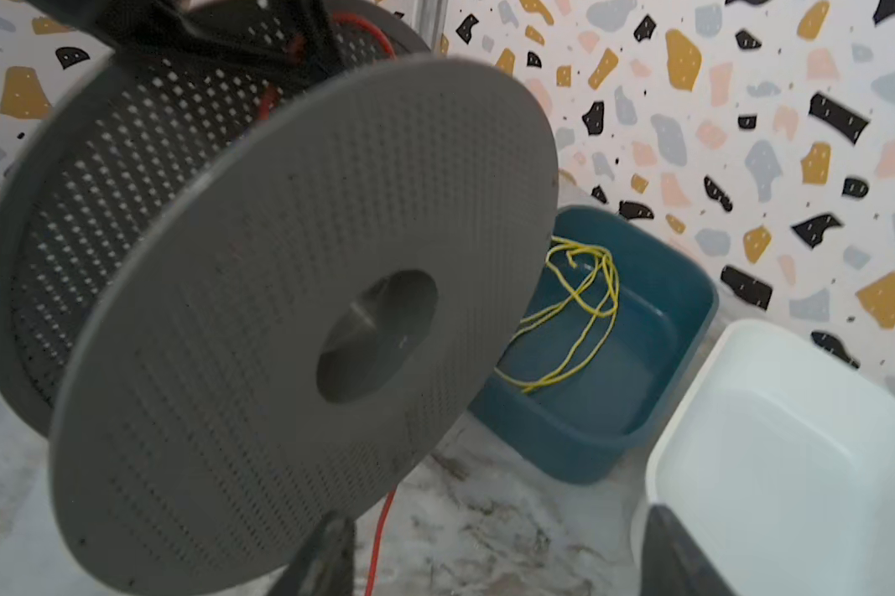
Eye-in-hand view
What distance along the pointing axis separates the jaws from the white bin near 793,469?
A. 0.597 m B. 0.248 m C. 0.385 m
B
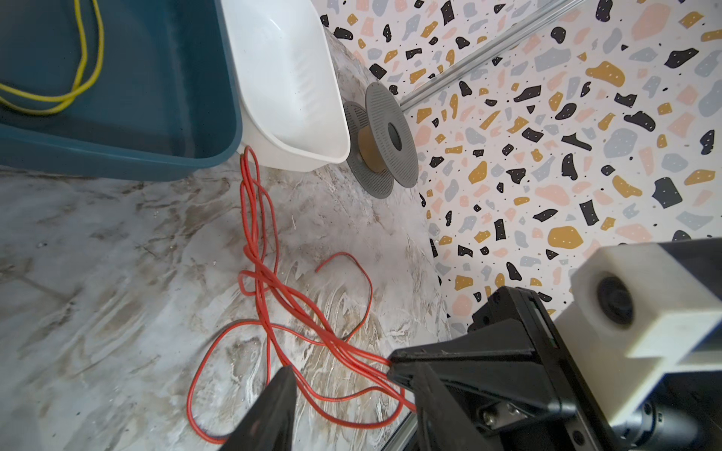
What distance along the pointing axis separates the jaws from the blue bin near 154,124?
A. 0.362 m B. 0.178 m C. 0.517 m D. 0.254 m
B
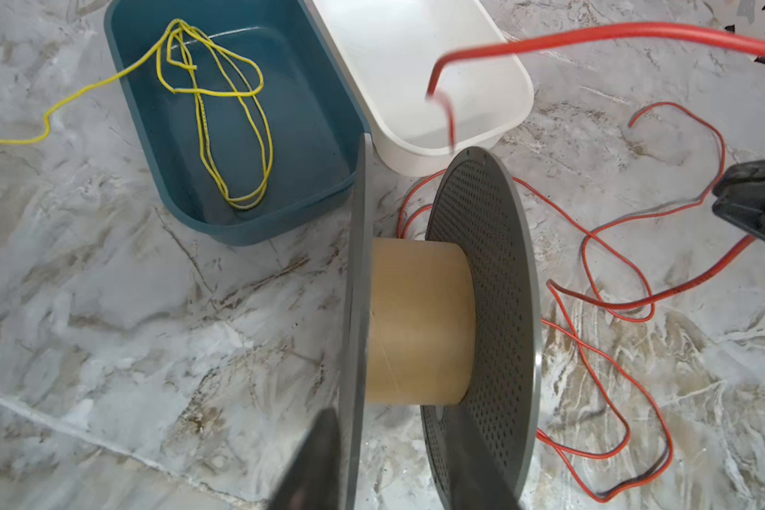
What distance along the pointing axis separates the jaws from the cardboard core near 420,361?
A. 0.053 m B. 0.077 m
B
